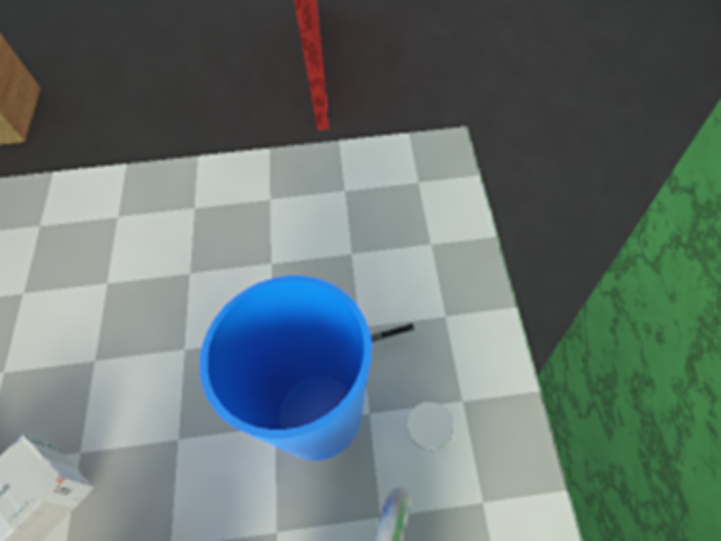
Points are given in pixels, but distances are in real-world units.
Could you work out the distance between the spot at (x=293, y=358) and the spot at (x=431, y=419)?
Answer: 83 mm
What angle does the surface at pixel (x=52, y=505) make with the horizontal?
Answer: 89 degrees
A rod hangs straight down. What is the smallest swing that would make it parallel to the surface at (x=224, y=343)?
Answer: 6 degrees
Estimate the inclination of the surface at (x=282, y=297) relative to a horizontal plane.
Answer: 84 degrees
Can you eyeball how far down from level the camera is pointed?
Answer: 60 degrees
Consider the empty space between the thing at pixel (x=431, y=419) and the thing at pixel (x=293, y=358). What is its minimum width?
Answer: 25 mm
